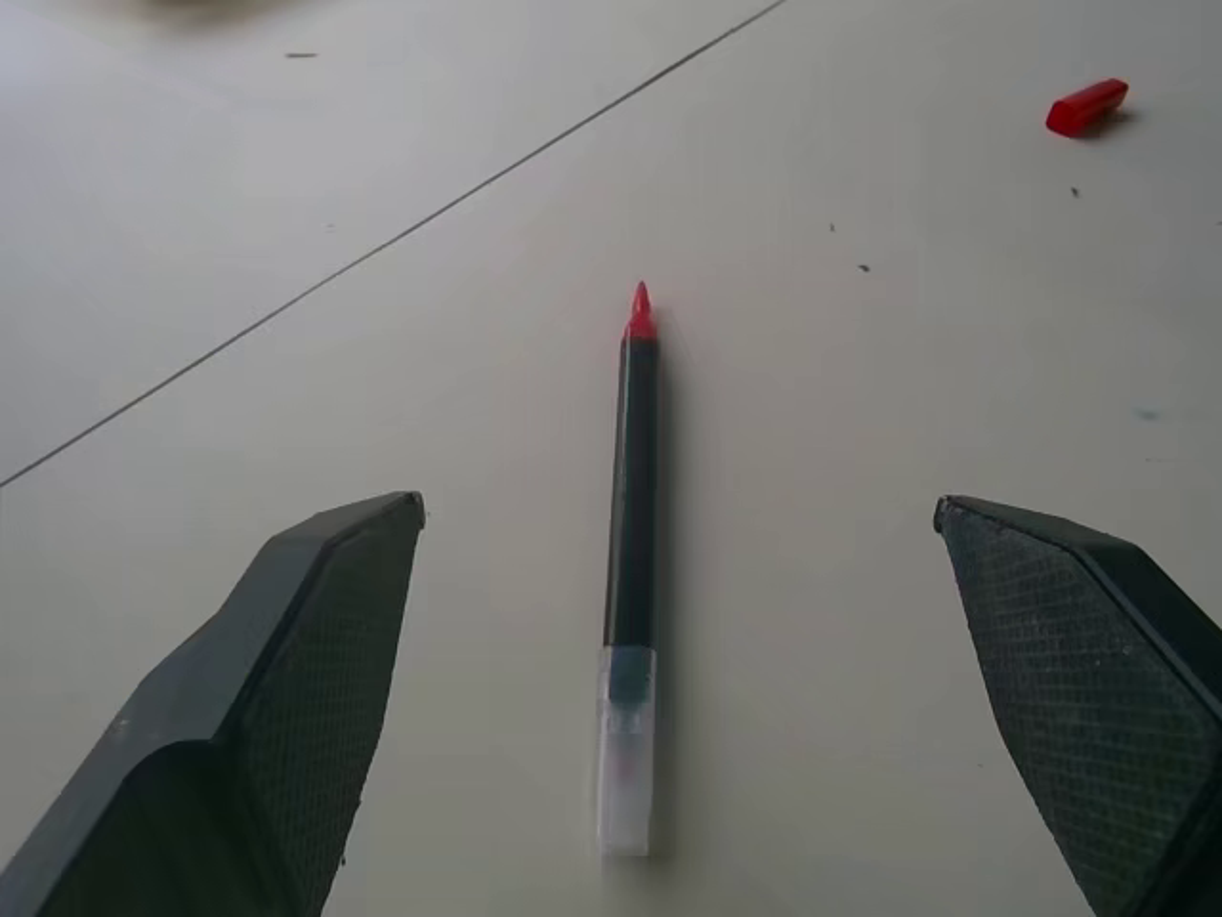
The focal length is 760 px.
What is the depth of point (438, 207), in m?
0.255
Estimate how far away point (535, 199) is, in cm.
25.5
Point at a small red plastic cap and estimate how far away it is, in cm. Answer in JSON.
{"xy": [1075, 113], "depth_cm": 25.4}
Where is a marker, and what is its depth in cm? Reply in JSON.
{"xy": [631, 660], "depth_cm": 15.2}
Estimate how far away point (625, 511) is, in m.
0.171
